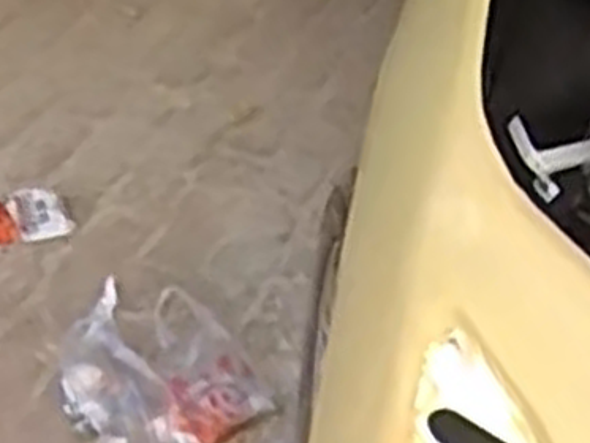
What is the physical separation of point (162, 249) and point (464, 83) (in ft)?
3.606

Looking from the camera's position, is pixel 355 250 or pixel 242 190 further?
pixel 242 190

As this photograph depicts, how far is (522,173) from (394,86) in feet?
0.868

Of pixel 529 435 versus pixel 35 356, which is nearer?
pixel 529 435

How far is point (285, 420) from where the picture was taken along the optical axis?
1.869m

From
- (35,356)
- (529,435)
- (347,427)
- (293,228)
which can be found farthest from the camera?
(293,228)

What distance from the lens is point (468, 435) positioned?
1.060m

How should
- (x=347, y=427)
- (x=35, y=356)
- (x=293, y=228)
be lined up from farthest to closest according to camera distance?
1. (x=293, y=228)
2. (x=35, y=356)
3. (x=347, y=427)

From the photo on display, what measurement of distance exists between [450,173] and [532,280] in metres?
0.131

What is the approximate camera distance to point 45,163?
223.8 centimetres

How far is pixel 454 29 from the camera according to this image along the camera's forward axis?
1.179 metres

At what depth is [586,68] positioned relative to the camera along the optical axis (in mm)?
1554

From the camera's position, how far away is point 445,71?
45.83 inches

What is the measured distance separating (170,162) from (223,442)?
708 mm

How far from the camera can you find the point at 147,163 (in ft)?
7.450

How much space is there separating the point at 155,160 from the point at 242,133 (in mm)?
225

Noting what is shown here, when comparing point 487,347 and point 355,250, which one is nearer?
point 487,347

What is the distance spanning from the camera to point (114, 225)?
7.141 ft

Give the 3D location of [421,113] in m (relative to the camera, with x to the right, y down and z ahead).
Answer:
(0.125, -0.108, 1.197)

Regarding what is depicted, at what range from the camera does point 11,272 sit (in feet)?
6.693

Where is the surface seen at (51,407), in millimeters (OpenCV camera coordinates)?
(-389, 297, 1878)

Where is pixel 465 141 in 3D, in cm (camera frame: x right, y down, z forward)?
(15.2, -7.1, 107.3)

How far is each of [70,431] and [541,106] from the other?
2.807 ft
